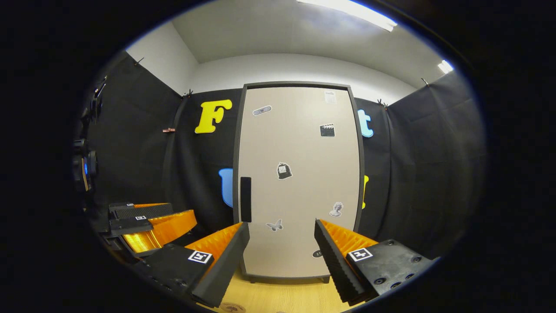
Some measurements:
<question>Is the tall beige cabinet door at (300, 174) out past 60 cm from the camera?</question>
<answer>Nope</answer>
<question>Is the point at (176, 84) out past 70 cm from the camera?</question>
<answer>Yep</answer>
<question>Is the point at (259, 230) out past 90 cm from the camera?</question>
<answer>Nope</answer>
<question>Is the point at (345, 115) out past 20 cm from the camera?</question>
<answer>Yep</answer>
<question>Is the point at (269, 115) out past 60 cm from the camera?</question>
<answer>Nope</answer>
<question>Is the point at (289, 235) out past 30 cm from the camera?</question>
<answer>Yep</answer>
